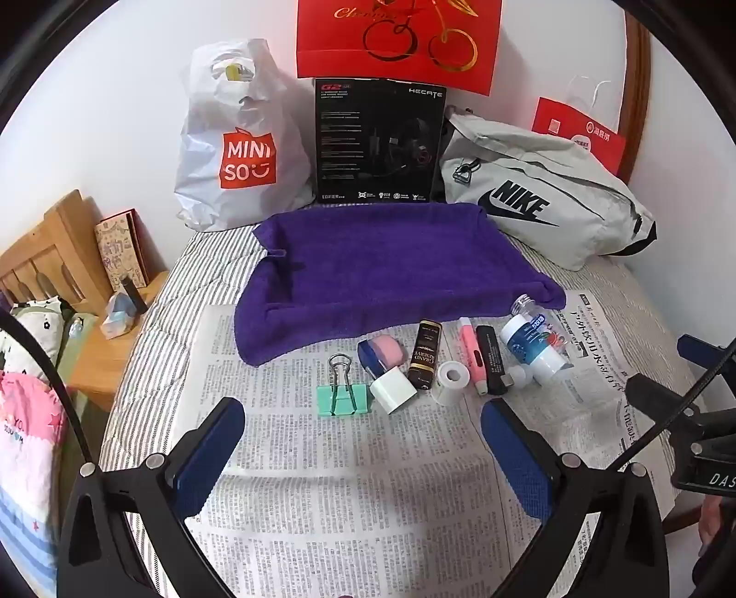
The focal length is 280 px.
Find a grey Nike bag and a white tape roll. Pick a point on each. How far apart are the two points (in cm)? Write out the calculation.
Grey Nike bag: pixel (545, 190), depth ≈ 34.8 cm
White tape roll: pixel (453, 376), depth ≈ 23.2 cm
Gap across the image ≈ 33.3 cm
Depth gap = 34.8 - 23.2 = 11.6 cm
Straight-line distance = √(gap across the image² + depth gap²) = √(33.3² + 11.6²) = 35.3 cm
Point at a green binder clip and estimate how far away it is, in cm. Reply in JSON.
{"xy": [336, 399], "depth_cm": 22.7}
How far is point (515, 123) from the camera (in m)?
0.430
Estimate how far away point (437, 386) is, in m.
0.230
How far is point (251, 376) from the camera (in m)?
0.251
